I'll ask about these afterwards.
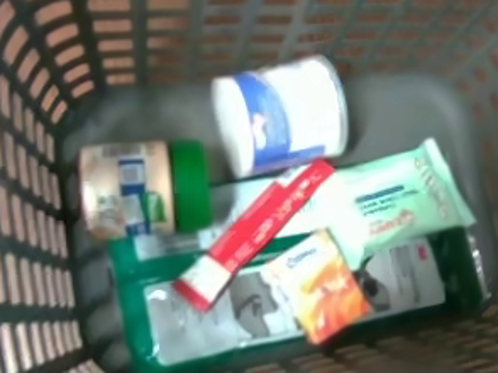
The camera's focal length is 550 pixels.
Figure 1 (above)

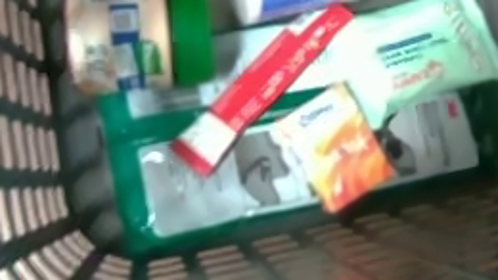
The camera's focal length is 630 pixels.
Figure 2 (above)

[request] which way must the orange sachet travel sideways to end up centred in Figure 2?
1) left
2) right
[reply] 1
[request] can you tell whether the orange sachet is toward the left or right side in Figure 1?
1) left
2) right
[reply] 2
